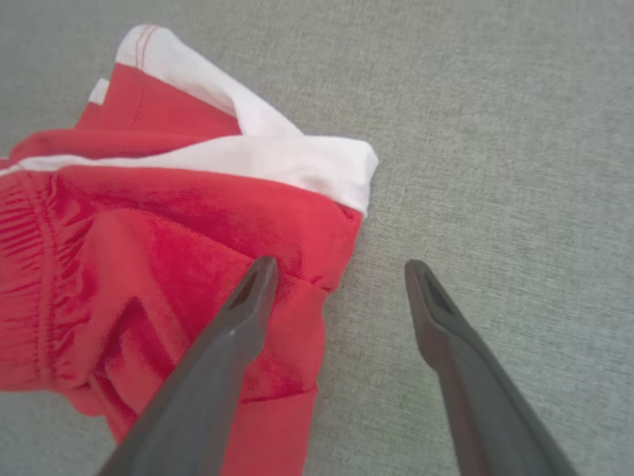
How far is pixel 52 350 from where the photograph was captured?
11.2 cm

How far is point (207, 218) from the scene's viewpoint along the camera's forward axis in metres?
0.120

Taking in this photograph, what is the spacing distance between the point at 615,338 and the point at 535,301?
0.032 metres

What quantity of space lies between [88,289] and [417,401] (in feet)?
0.421

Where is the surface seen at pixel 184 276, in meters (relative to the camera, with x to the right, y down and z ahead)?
(-0.045, 0.013, 0.115)

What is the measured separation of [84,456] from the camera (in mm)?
149

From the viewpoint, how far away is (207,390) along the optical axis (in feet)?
0.220

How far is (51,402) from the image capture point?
0.155 metres

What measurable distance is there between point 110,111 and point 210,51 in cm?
6.0

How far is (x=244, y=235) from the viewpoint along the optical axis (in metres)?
0.118

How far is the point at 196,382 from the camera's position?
0.067m

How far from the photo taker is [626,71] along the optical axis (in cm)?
14.2

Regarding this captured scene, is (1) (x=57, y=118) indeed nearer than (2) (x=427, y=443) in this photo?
No

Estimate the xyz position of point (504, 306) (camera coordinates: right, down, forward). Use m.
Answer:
(0.075, 0.027, 0.126)

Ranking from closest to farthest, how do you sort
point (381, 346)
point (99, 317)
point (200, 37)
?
point (99, 317) < point (381, 346) < point (200, 37)

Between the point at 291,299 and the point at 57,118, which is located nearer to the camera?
the point at 291,299

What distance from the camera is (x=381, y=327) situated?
0.439ft

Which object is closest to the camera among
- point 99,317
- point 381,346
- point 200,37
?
point 99,317

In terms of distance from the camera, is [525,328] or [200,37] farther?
[200,37]

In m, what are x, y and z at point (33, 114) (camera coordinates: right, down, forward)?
(-0.161, -0.070, 0.185)

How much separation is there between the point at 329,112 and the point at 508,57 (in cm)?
9.0

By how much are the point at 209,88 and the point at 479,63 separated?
12.7 cm

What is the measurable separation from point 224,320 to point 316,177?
63 mm
